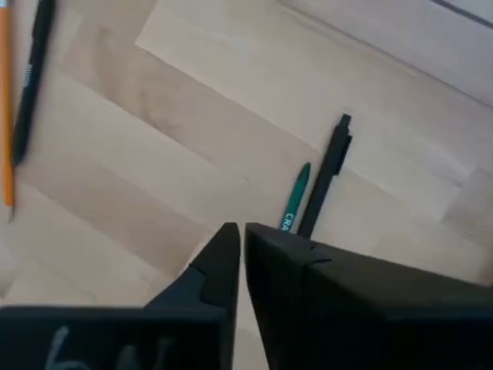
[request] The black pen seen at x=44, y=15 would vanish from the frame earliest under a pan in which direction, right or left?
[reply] right
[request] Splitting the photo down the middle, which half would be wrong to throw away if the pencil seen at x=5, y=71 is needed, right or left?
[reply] left
